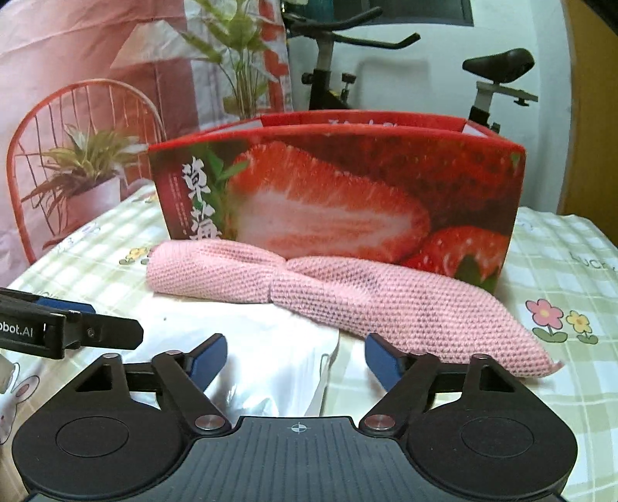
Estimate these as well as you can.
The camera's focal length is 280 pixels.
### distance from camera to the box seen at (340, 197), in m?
0.188m

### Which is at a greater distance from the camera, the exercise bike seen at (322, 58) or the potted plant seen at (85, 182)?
the exercise bike

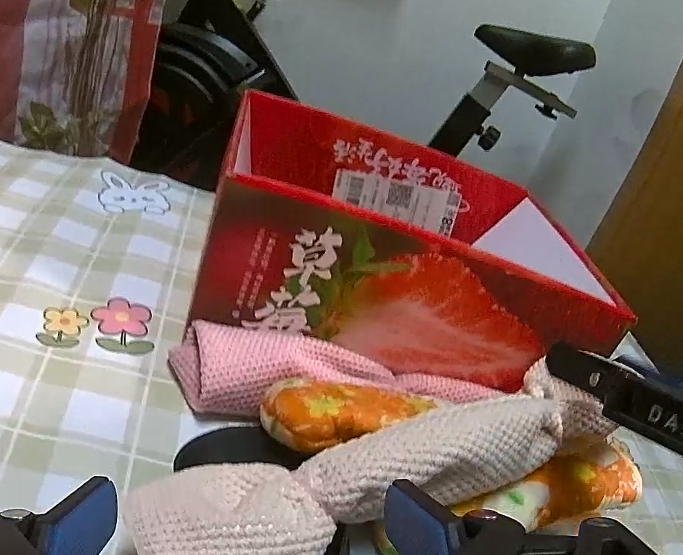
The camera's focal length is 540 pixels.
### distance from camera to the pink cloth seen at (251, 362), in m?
0.310m

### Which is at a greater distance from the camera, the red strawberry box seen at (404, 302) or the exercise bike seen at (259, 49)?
the exercise bike

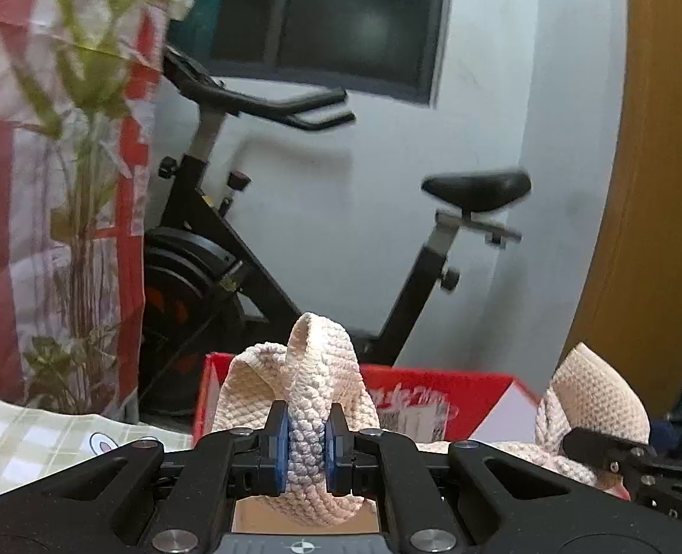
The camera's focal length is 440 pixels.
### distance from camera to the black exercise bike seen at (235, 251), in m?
1.008m

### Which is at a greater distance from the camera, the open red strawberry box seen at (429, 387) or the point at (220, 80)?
the point at (220, 80)

